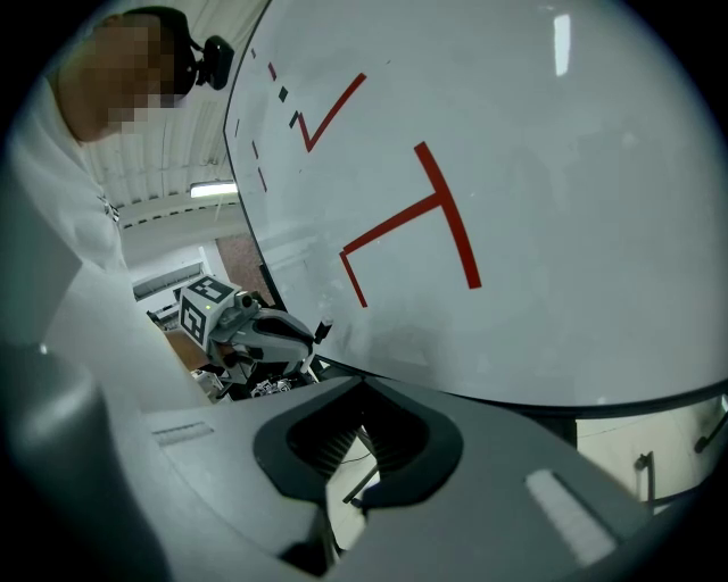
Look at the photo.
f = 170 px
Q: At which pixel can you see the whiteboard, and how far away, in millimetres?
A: [512, 226], 92 mm
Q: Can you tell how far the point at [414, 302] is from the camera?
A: 175 mm
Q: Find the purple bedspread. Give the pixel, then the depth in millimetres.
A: No purple bedspread in view, so I can't say.
